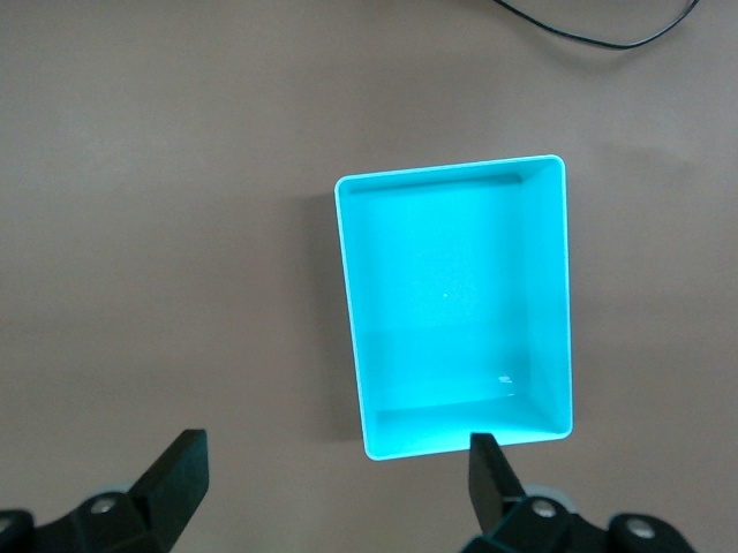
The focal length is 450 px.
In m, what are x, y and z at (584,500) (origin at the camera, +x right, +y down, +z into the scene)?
(0.306, 0.321, 0.638)

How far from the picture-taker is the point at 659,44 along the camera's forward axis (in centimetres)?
54.4

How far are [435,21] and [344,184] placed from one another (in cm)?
24.0

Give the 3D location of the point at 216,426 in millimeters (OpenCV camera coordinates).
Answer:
(-211, 202, 603)

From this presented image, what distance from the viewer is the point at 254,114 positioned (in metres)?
0.542

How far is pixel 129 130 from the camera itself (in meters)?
0.540

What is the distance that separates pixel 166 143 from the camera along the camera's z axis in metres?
0.544

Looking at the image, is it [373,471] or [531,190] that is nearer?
[531,190]

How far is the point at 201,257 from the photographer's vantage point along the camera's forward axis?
0.567m

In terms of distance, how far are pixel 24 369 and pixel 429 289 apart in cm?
54.2

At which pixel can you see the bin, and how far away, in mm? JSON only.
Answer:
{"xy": [554, 298], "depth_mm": 517}

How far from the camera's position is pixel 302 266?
1.881 ft

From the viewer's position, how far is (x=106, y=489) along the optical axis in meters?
0.611

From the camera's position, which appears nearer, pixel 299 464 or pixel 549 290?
pixel 549 290

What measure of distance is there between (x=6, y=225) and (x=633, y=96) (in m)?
0.801

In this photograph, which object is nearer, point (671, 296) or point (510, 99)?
point (510, 99)

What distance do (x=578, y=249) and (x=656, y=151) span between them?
0.514 ft

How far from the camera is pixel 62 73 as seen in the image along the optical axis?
527 millimetres
